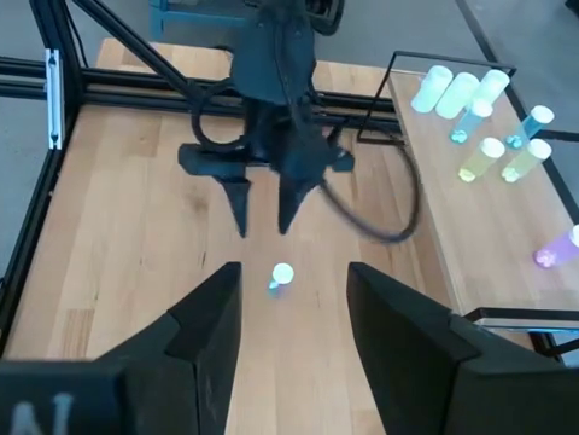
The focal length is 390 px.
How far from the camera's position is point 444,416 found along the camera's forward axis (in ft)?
0.21

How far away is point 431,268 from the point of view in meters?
0.63

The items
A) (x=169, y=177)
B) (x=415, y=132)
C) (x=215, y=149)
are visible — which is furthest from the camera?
(x=169, y=177)

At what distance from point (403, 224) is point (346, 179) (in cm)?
12.1

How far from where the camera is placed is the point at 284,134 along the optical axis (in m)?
0.35

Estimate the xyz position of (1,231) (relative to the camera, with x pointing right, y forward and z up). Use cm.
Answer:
(-105.8, 131.4, -5.2)

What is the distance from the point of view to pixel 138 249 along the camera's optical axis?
1.765 ft

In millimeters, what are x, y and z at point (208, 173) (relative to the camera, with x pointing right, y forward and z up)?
(-75, 347, 40)

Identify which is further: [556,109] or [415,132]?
[556,109]

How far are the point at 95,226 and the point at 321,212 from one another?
1.150 feet

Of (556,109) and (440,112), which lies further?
(556,109)

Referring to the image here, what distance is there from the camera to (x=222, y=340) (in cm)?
7.7

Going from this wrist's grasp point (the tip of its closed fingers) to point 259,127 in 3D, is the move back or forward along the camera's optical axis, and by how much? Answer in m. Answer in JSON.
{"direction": "forward", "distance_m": 0.255}

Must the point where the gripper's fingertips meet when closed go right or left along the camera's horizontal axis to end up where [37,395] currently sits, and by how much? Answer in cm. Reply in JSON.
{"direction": "left", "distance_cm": 2.2}

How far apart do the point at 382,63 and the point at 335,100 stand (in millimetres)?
1804

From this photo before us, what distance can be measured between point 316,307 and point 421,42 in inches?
99.50

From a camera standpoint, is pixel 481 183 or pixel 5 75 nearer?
pixel 481 183

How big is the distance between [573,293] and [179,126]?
612 mm

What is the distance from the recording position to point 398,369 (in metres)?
0.08

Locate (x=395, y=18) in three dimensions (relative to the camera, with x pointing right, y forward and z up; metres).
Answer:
(0.710, 2.670, 1.348)

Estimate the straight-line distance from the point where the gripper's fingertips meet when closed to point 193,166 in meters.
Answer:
0.26

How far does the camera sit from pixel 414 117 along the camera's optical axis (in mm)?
583

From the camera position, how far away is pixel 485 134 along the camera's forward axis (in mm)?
593

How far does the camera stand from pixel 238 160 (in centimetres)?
36.1

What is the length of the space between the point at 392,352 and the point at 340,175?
624mm

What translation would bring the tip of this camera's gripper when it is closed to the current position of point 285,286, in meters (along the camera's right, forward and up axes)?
(-0.007, 0.449, -0.082)

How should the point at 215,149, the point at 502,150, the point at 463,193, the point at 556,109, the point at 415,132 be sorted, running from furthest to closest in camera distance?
1. the point at 556,109
2. the point at 415,132
3. the point at 463,193
4. the point at 502,150
5. the point at 215,149
